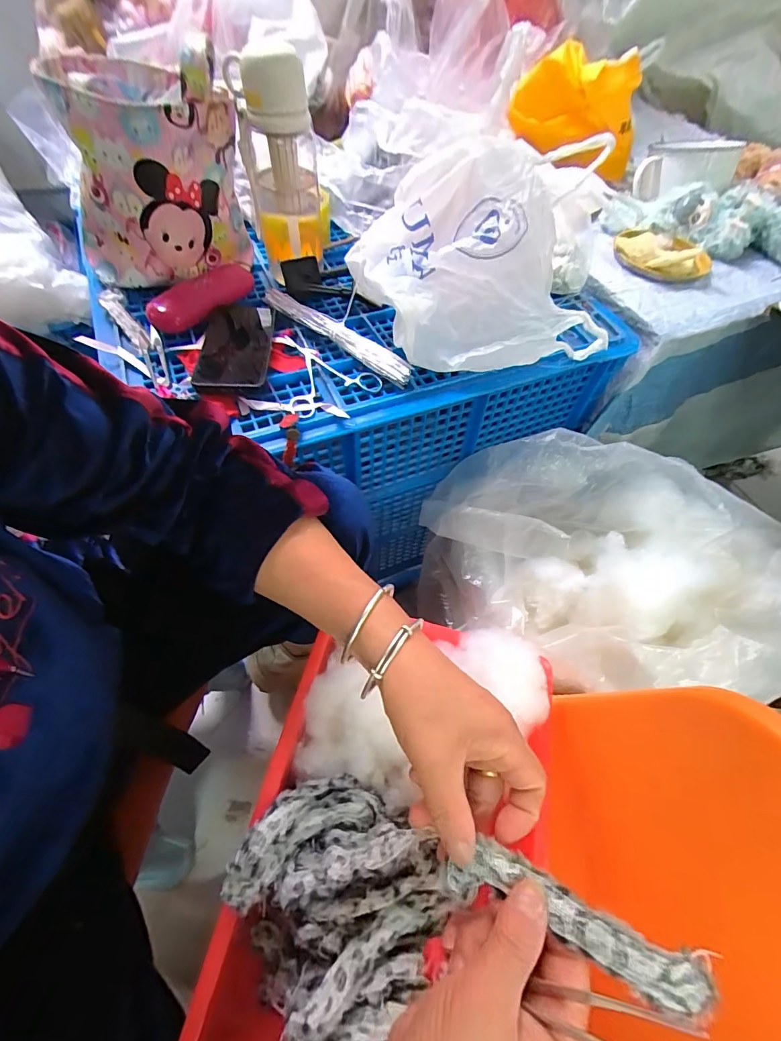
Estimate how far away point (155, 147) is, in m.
0.478
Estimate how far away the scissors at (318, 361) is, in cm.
52.5
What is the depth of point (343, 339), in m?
0.536
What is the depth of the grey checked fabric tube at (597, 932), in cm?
22.6
